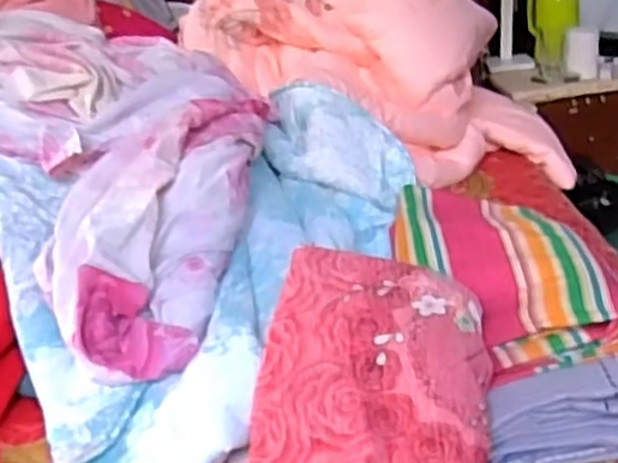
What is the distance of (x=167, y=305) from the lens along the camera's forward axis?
103.3 centimetres

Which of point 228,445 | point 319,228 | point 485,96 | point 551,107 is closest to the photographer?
point 228,445

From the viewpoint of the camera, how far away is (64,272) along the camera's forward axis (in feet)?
3.385

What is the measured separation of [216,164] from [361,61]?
755 millimetres

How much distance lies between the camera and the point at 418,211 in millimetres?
1202

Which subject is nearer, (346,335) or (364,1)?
(346,335)

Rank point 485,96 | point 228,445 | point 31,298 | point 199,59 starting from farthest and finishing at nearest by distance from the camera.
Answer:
point 485,96, point 199,59, point 31,298, point 228,445

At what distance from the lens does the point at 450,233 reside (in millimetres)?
1145

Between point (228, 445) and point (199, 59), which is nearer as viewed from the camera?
point (228, 445)

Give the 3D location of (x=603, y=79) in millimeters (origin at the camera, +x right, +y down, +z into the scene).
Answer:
(924, -477, 2453)

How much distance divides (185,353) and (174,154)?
0.315 m

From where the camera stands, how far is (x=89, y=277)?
3.330 feet

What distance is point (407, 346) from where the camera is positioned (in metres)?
0.871

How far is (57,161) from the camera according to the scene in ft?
3.734

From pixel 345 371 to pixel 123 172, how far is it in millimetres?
462

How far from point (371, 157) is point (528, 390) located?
54.8 centimetres

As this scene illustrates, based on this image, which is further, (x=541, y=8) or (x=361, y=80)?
(x=541, y=8)

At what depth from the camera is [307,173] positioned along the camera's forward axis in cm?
131.0

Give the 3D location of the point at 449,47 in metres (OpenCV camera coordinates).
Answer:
(0.311, -0.407, 1.747)

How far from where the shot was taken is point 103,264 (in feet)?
3.343

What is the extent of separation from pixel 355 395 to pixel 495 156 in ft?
3.827

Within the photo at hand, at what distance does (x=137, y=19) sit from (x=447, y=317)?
1614 mm

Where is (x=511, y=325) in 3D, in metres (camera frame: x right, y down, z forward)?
(0.242, 0.112, 0.938)
